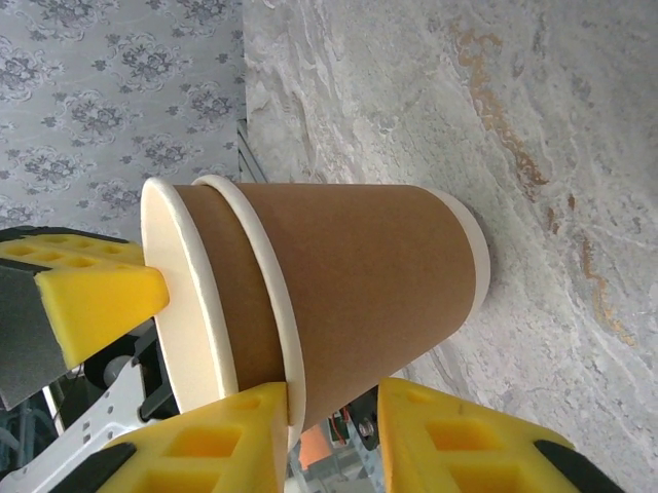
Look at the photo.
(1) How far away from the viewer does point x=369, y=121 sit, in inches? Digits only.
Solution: 8.8
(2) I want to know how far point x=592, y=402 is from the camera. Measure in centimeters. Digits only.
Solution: 13.2
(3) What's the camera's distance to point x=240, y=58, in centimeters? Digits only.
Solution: 47.8
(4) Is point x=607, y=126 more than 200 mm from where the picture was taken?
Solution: no
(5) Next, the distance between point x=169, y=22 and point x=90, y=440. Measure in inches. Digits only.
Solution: 15.9
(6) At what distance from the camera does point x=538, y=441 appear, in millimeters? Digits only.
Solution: 63
